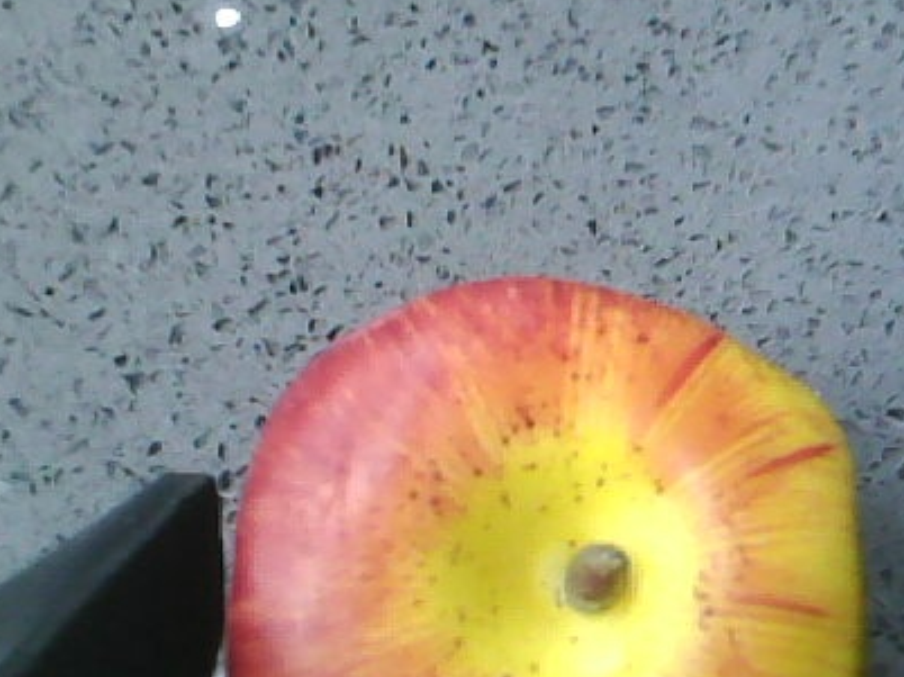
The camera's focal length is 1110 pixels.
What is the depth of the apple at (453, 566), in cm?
10.1
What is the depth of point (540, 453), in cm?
10.3
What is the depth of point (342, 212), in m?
0.174
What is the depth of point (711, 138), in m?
0.187
